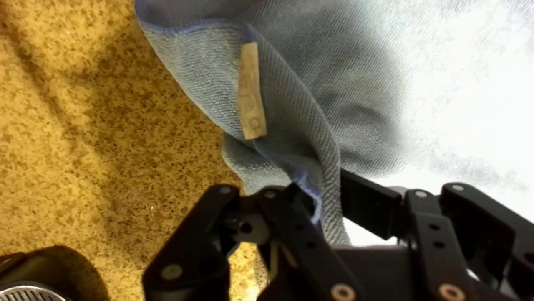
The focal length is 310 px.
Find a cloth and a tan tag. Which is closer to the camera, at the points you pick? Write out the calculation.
Cloth: pixel (397, 77), depth ≈ 23.1 cm
Tan tag: pixel (249, 95), depth ≈ 16.0 cm
Depths: 16.0 < 23.1
Closer: tan tag
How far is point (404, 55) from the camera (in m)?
0.23
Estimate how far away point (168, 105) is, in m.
0.26
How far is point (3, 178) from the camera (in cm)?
29.6
